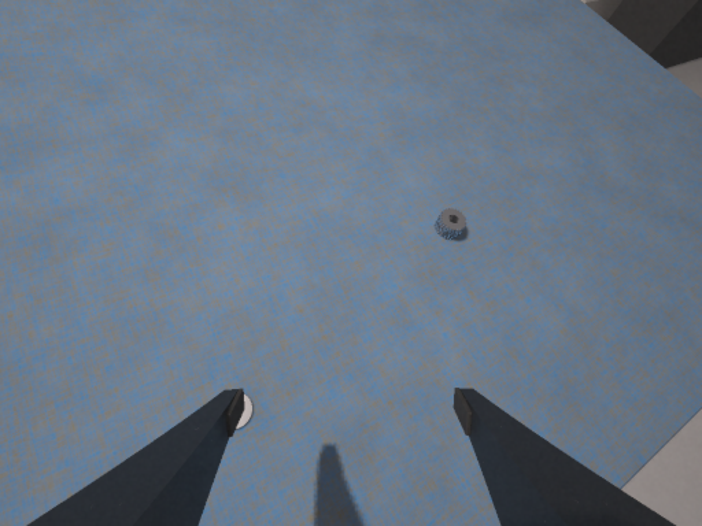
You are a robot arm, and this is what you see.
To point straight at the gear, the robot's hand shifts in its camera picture up.
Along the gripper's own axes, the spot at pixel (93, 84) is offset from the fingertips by 25 centimeters to the left, 18 centimeters up and 25 centimeters forward.
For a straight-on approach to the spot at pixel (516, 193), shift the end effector 18 centimeters to the right and 8 centimeters up.
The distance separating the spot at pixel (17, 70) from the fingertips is 45 centimeters.
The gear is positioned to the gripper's right.
